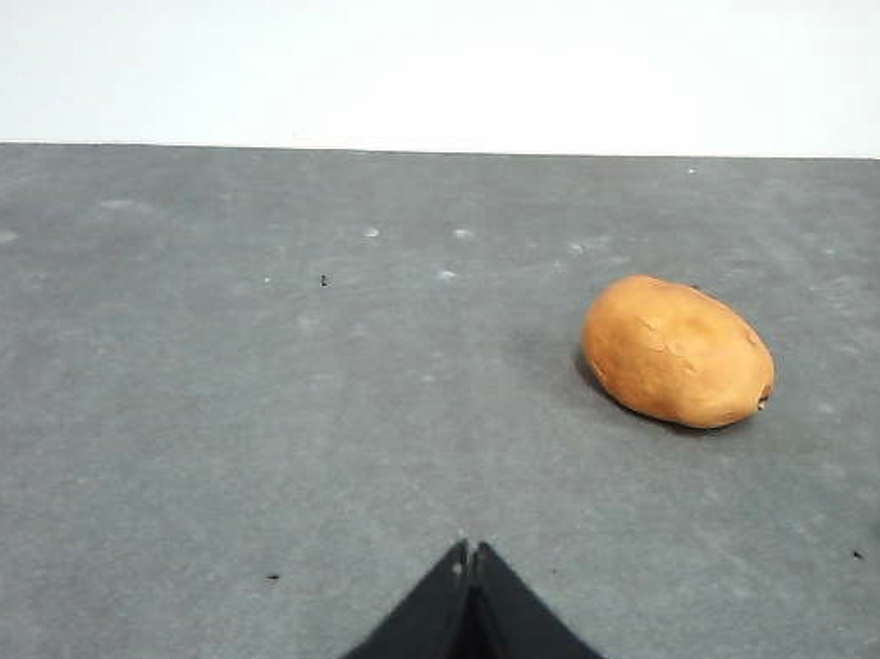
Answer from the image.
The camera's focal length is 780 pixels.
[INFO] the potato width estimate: 2.5 in
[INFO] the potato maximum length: 3.5 in
